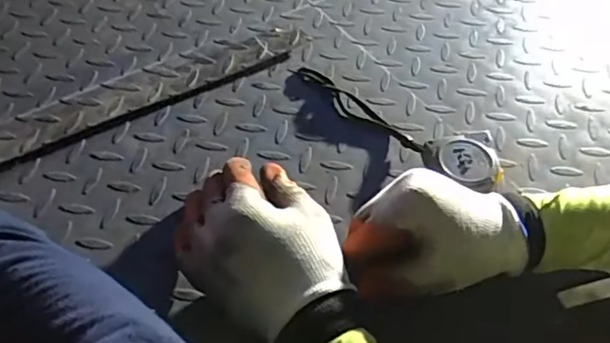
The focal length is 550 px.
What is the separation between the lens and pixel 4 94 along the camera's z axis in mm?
551

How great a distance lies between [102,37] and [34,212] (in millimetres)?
223

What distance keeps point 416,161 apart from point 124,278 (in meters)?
0.273

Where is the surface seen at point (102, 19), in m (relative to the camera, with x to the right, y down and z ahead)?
(-0.226, -0.171, 0.616)

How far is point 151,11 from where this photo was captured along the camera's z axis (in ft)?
2.079

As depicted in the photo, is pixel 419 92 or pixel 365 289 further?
pixel 419 92

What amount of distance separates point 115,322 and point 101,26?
1.373 ft

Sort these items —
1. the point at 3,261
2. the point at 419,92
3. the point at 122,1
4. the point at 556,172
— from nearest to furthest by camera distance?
the point at 3,261
the point at 556,172
the point at 419,92
the point at 122,1

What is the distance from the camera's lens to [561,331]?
41.6 cm

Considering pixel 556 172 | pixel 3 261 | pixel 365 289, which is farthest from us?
pixel 556 172

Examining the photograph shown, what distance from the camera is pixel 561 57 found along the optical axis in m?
0.615

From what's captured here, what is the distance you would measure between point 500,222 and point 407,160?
12.6cm

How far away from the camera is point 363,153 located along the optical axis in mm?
522

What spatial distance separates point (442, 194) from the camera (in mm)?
410

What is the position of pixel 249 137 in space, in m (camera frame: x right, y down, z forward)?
(-0.053, -0.032, 0.527)

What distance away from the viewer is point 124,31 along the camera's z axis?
61.0cm

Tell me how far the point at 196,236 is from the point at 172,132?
15.0cm

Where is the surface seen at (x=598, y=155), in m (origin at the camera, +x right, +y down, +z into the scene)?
(0.280, -0.015, 0.525)

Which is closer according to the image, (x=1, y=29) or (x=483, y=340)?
(x=483, y=340)

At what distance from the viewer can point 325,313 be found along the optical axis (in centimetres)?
35.1

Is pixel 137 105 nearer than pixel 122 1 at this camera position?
Yes

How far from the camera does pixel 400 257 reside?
1.294ft

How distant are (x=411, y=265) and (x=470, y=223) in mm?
52
